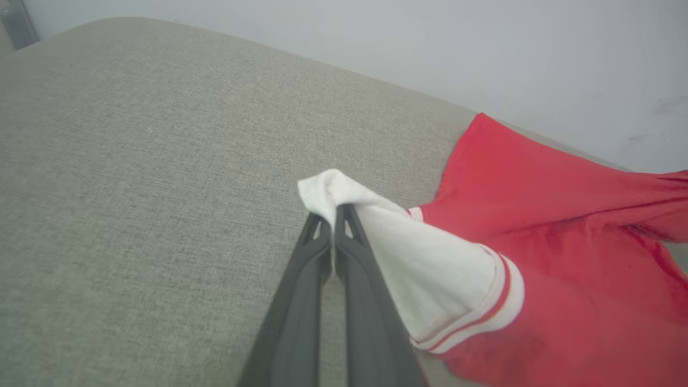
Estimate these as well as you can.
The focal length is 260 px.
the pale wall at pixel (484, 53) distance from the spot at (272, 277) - 60cm
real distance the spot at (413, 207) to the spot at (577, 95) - 64cm
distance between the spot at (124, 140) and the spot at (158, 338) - 14cm
